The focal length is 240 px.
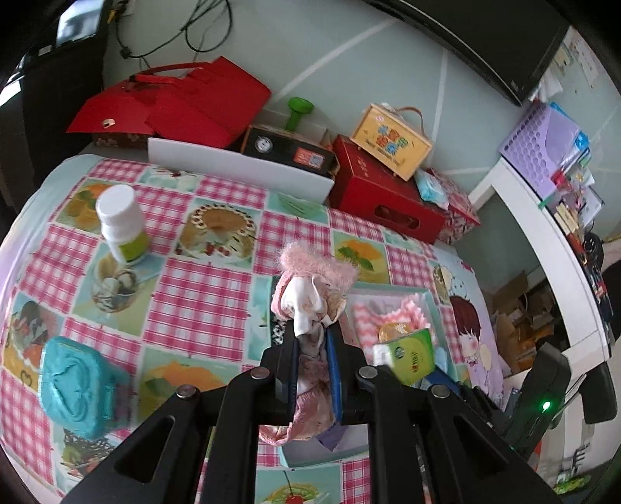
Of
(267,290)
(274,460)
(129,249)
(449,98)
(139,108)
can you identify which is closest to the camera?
(274,460)

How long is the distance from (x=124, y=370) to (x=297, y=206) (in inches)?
14.64

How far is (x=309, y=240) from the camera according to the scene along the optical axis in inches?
15.38

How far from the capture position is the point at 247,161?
416 millimetres

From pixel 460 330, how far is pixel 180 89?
745mm

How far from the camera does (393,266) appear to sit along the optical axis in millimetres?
435

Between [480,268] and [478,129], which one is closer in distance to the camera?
[478,129]

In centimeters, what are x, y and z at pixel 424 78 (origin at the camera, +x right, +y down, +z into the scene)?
(33.6, -54.9, 47.0)

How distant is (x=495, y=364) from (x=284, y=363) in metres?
0.572

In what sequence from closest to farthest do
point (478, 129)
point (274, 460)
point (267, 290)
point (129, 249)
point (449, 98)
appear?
point (274, 460) < point (129, 249) < point (267, 290) < point (449, 98) < point (478, 129)

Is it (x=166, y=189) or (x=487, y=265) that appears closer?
(x=166, y=189)

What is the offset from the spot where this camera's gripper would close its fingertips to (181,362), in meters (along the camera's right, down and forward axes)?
(-0.141, 0.072, 0.091)

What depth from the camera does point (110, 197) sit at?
18.3 cm

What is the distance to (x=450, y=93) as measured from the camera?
486 millimetres

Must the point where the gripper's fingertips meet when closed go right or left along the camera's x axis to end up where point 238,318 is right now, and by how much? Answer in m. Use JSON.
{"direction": "left", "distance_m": 0.086}

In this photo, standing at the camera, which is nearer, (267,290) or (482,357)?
(267,290)

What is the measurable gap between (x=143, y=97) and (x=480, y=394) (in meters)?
0.801

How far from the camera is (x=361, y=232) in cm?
45.3

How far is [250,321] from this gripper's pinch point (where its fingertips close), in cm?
17.1

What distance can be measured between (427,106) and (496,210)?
0.625m

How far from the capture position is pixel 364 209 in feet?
1.796

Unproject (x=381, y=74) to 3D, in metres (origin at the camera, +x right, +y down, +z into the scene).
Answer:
(0.204, -0.541, 0.485)

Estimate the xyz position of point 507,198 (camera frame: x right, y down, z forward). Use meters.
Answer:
(0.653, -0.224, 0.556)

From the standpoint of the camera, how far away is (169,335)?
0.232m

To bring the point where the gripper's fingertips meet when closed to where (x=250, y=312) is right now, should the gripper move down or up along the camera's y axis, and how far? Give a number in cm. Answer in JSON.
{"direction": "down", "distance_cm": 2.3}

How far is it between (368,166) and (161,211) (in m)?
0.487

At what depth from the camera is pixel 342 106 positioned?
0.582 metres
